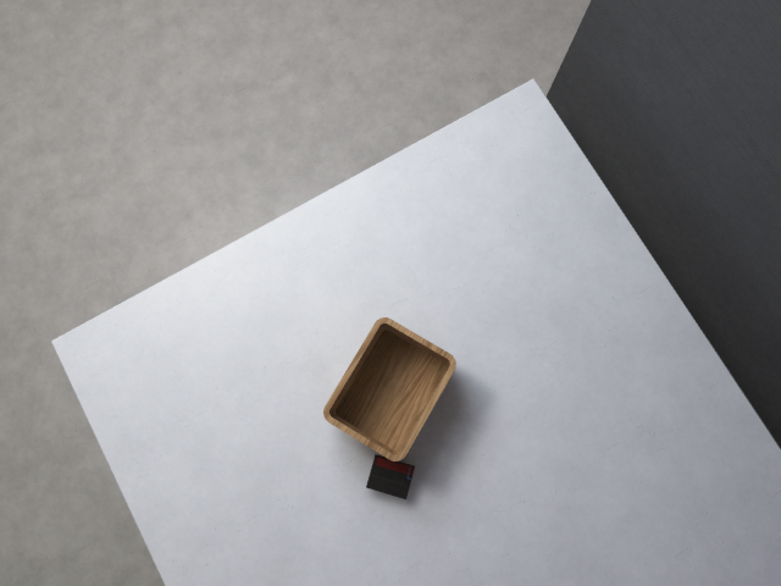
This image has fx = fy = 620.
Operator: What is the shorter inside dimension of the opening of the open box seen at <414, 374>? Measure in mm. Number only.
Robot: 108
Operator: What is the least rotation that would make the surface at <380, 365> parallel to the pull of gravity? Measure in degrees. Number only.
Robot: 90
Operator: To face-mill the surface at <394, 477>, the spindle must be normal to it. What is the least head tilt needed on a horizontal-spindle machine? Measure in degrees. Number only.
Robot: 90
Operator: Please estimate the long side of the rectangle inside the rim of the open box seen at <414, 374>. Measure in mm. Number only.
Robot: 144
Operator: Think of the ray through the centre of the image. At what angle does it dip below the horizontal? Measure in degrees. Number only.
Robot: 80
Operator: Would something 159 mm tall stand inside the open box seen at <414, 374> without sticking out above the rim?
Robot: no
